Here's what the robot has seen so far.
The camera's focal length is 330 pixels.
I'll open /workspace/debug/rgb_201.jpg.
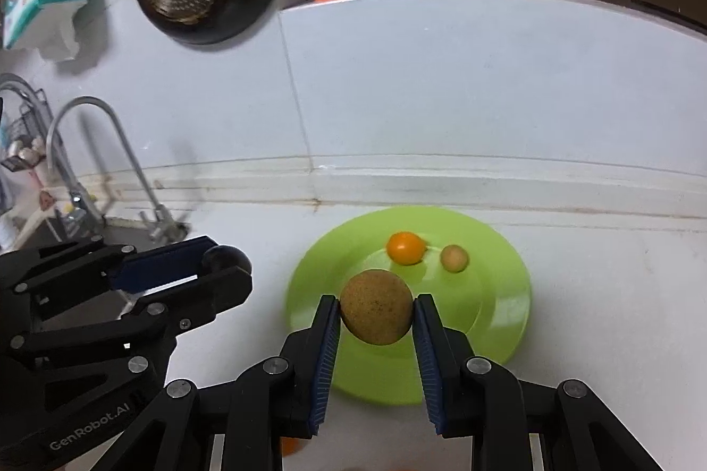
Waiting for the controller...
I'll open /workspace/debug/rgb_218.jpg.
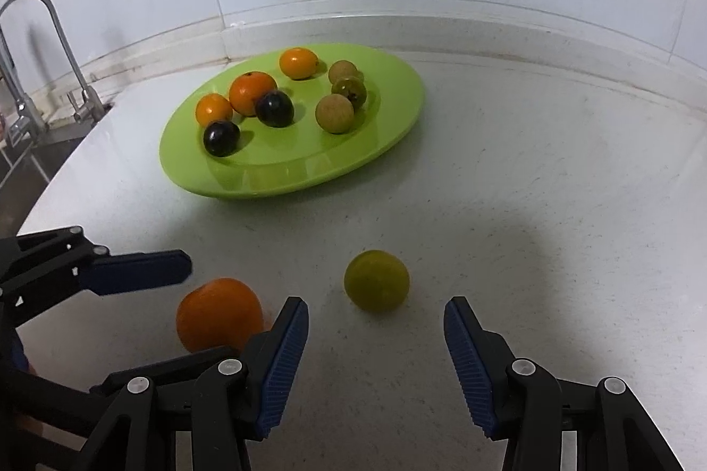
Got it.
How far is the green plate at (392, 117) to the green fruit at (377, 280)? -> Straight line: 12.7 cm.
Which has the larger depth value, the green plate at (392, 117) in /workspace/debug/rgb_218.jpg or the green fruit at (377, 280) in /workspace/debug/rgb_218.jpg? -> The green plate, it's more distant.
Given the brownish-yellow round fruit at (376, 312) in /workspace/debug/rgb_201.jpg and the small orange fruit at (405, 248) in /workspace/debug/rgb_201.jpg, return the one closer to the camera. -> It looks like the brownish-yellow round fruit is nearer.
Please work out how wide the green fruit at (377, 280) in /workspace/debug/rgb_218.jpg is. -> About 3.0 cm across.
